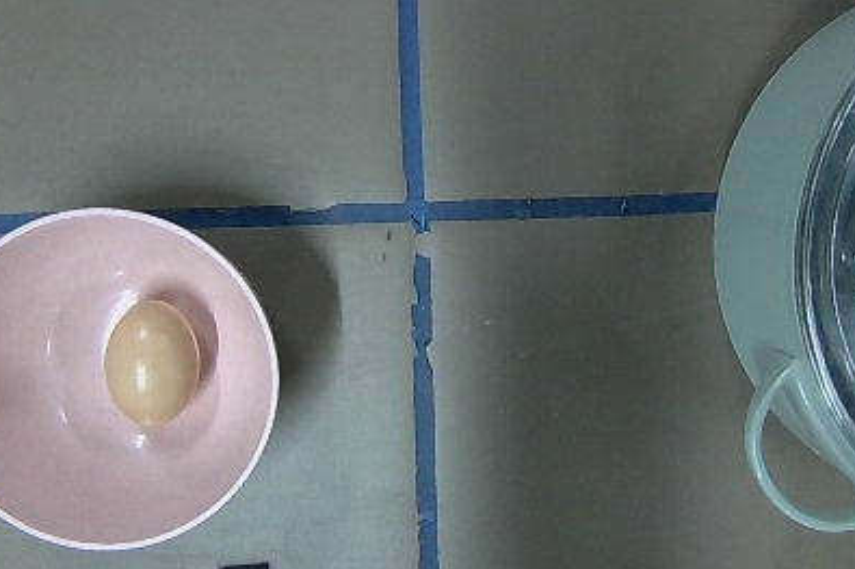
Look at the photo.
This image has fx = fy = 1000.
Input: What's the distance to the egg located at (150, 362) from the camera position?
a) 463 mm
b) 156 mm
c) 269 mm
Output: a
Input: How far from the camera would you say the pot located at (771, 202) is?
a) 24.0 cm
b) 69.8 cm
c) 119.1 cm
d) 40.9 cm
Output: d
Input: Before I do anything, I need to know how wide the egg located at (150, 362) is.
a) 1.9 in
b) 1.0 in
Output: a
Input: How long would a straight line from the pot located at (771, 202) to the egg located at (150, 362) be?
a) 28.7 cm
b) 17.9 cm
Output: a
